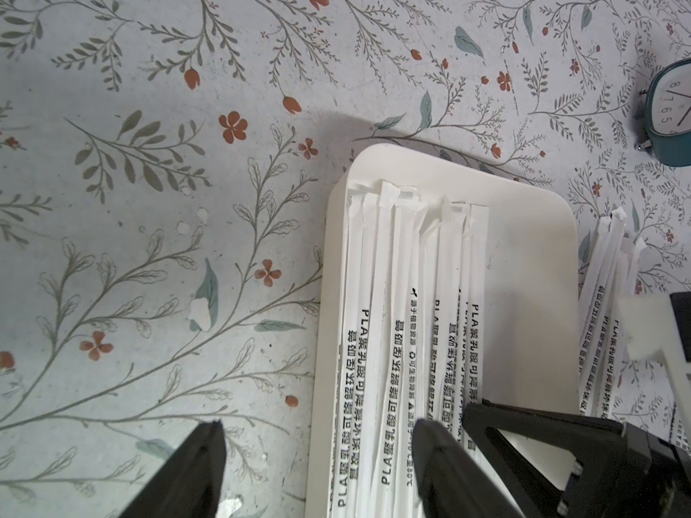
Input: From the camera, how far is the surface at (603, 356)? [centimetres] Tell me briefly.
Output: The surface at (603, 356) has a depth from the camera of 29.5 centimetres.
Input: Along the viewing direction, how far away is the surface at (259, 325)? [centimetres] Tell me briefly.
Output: Relative to the camera, the surface at (259, 325) sits at a depth of 18.2 centimetres.
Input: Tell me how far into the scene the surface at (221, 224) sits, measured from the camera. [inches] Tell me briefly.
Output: The surface at (221, 224) has a depth from the camera of 6.9 inches.
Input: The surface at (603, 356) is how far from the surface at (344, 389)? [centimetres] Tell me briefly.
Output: Measured in 3D, the distance from the surface at (344, 389) to the surface at (603, 356) is 24.2 centimetres.
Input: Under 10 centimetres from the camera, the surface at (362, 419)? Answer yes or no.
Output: no
